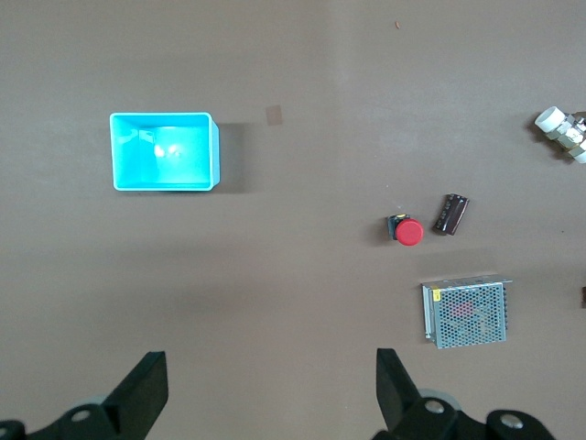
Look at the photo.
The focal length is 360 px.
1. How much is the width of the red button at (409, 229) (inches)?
1.5 inches
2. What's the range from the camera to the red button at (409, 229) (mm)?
500 millimeters
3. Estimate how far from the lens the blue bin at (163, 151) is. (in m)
0.569 meters
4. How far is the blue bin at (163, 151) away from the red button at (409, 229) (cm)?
39.9 centimeters
